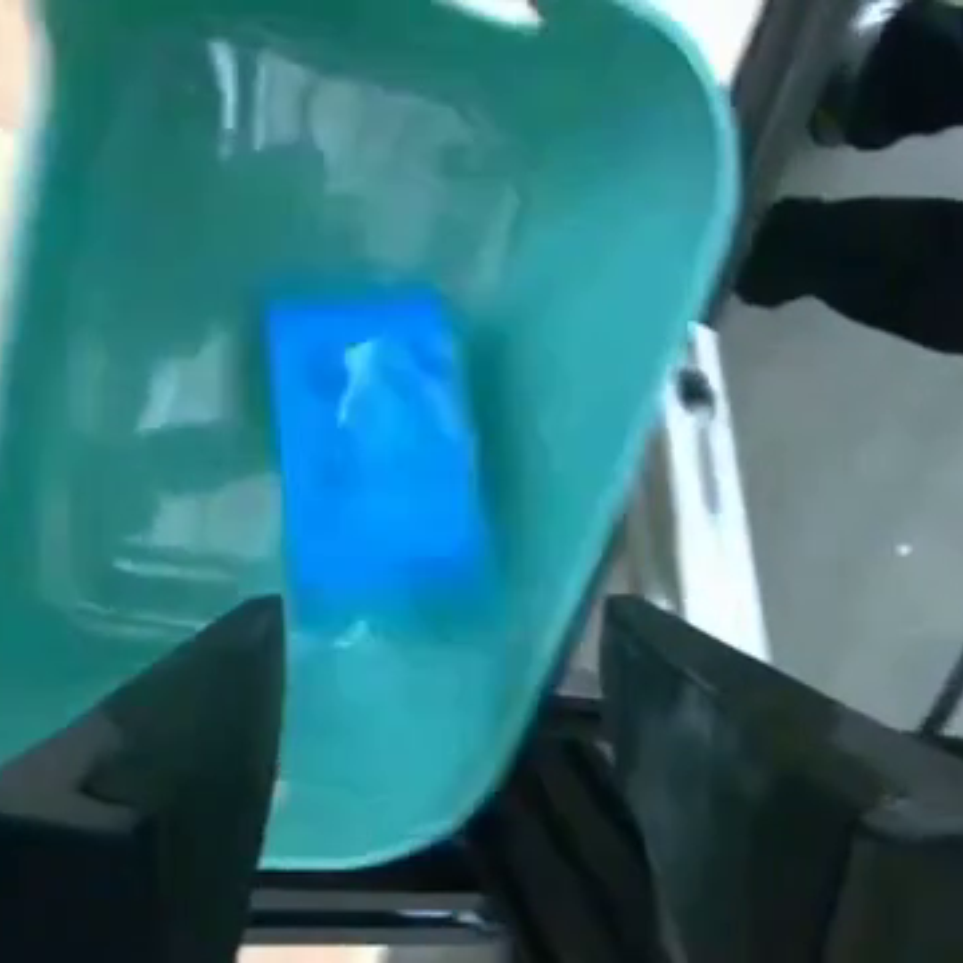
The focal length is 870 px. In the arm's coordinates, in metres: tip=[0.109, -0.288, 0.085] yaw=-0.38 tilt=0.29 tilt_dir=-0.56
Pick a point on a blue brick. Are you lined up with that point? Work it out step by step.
Blue brick: at (373, 445)
Going straight down, the gripper lands at: (339, 473)
Gap right in the image ≈ 0.007 m
Gap up in the image ≈ 0.005 m
Image right, in the arm's axes = (cos(yaw), sin(yaw)) = (cos(-0.38), sin(-0.38)) = (0.929, -0.371)
Image up, in the arm's axes = (-sin(yaw), cos(yaw)) = (0.371, 0.929)
Move = gap right × image right + gap up × image up = 0.007 × (0.929, -0.371) + 0.005 × (0.371, 0.929) = (0.008, 0.002) m
Target = tip + move = (0.109, -0.288) + (0.008, 0.002) = (0.117, -0.286) m
Length of the move = √(0.008² + 0.002²) = 0.008 m
Lined up (within 0.02 m)? 0.008 < 0.02, so yes
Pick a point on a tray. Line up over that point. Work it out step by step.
Tray: at (608, 319)
Going straight down, the gripper lands at: (339, 473)
Gap right in the image ≈ 0.048 m
Gap up in the image ≈ 0.028 m
Image right, in the arm's axes = (cos(yaw), sin(yaw)) = (cos(-0.38), sin(-0.38)) = (0.929, -0.371)
Image up, in the arm's axes = (-sin(yaw), cos(yaw)) = (0.371, 0.929)
Move = gap right × image right + gap up × image up = 0.048 × (0.929, -0.371) + 0.028 × (0.371, 0.929) = (0.055, 0.008) m
Target = tip + move = (0.109, -0.288) + (0.055, 0.008) = (0.164, -0.280) m
Length of the move = √(0.055² + 0.008²) = 0.056 m
Lined up before the move (within 0.02 m)? 0.056 ≥ 0.02, so no
